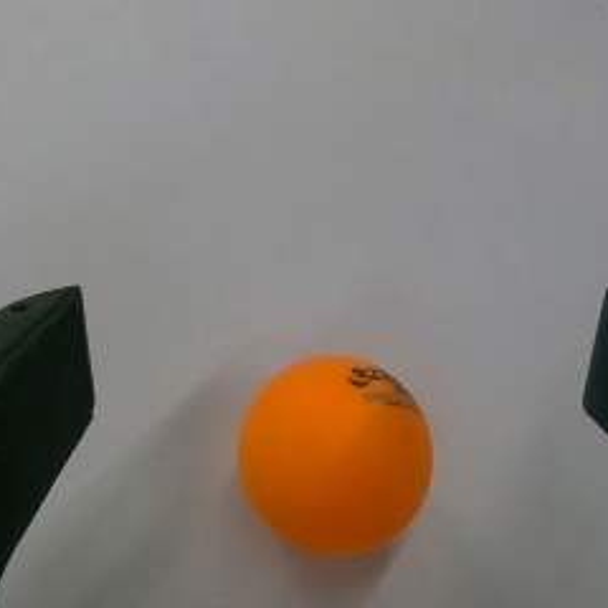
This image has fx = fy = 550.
1. Planning a pinch grasp: is the orange ping-pong ball narrower than the 0.09 m finger gap? Yes or no?
Yes.
2. From where this photo was taken, how far away is the orange ping-pong ball, in m? Digits only.
0.10
